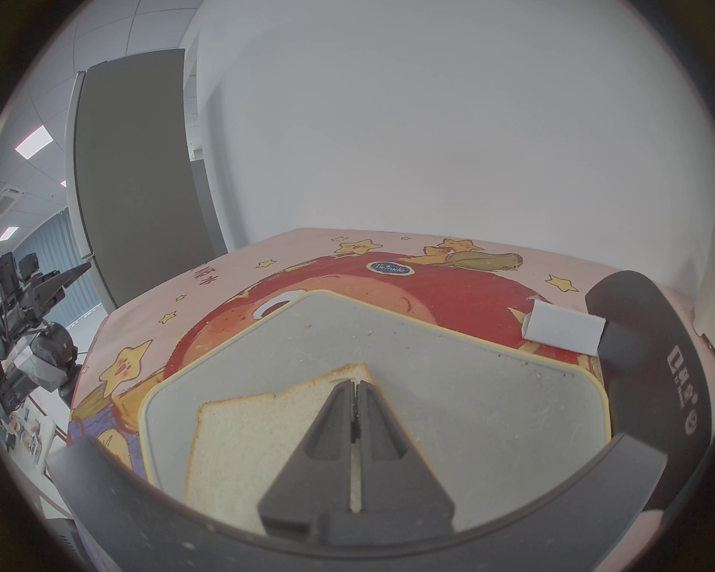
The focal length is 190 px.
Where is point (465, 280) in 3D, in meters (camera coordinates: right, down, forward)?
(0.119, -0.006, 0.196)

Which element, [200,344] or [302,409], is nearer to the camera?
[302,409]

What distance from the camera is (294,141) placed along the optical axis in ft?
1.488

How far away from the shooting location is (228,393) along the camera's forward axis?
3.94 inches

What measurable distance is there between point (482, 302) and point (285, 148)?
62.8cm

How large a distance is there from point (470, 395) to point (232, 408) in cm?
12.9

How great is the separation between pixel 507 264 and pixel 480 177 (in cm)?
16.1

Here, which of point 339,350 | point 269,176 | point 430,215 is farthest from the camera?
point 269,176

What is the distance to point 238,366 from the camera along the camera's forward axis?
4.76 inches

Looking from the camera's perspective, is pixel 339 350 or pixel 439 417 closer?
pixel 439 417

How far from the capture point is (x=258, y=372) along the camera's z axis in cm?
11.6

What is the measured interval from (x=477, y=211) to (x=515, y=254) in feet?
0.335

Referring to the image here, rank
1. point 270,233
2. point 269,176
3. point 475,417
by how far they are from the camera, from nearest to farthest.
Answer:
point 475,417, point 269,176, point 270,233

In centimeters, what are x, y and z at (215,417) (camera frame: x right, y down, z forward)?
(-7.6, 7.1, 7.7)

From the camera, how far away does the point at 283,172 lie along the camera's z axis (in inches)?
20.97

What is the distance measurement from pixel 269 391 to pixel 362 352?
0.209 feet

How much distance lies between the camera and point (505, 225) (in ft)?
0.900

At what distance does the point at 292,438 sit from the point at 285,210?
2.157 ft

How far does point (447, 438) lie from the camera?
69 mm

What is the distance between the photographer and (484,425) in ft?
0.227

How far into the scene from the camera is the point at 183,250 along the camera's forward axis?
1.964 feet

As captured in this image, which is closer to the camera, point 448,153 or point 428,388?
point 428,388

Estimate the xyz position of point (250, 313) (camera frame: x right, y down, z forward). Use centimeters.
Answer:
(-11.2, 2.9, 18.8)
